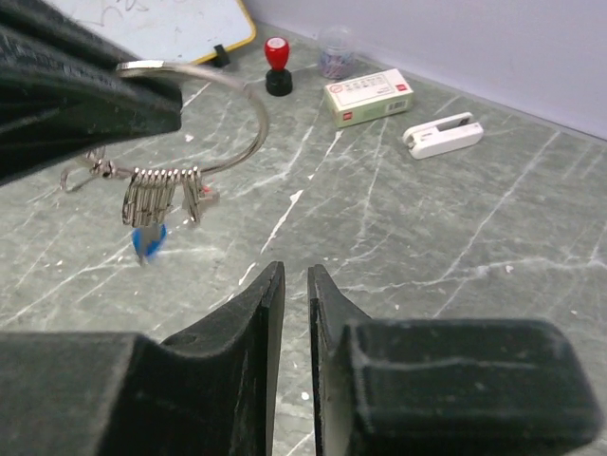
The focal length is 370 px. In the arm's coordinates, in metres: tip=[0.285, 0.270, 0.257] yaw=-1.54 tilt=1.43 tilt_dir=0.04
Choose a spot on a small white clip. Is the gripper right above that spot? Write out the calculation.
Small white clip: at (432, 138)
Spot straight below the gripper: (309, 375)
Gap right in the image ≈ 0.158 m
Gap up in the image ≈ 0.284 m
Image right, in the arm's axes = (cos(yaw), sin(yaw)) = (cos(-1.54), sin(-1.54)) = (0.031, -1.000)
Image up, in the arm's axes = (-sin(yaw), cos(yaw)) = (1.000, 0.031)
Move = gap right × image right + gap up × image up = 0.158 × (0.031, -1.000) + 0.284 × (1.000, 0.031) = (0.289, -0.149) m
Target = tip + move = (0.285, 0.270) + (0.289, -0.149) = (0.574, 0.121) m
Length of the move = √(0.289² + (-0.149)²) = 0.325 m
Lined up (within 0.02 m)? 0.325 ≥ 0.02, so no
